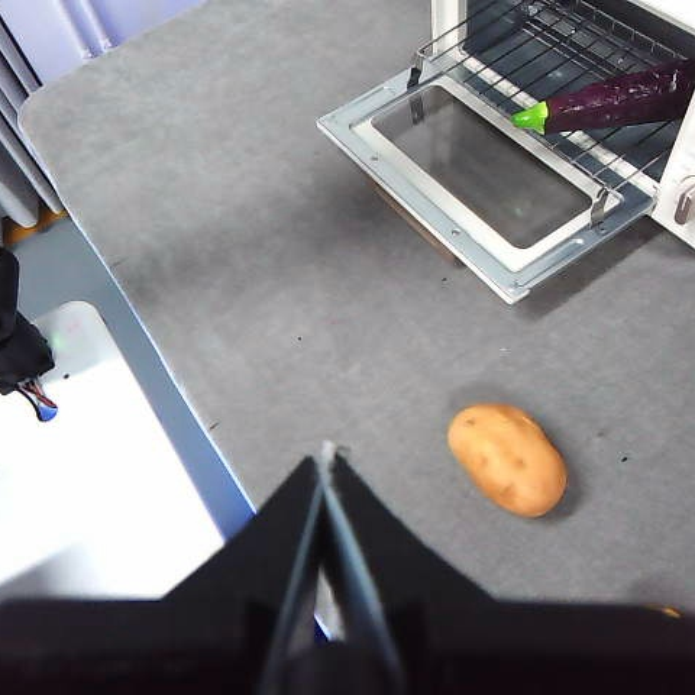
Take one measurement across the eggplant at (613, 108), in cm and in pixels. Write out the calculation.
Physical span ≈ 4.0 cm
Opposite edges: (606, 79), (618, 128)
Span in the image = sqrt((618 - 606)^2 + (128 - 79)^2) = 50 px
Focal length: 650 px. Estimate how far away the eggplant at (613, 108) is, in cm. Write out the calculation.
Depth = focal length * physical span / span in the image = 650 * 4.0 / 50 = 52.0 cm
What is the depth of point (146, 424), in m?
0.57
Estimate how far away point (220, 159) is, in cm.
71.9
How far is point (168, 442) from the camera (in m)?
0.56
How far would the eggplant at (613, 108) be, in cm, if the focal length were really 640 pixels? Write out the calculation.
Depth = focal length * physical span / span in the image = 640 * 4.0 / 50 = 51.2 cm
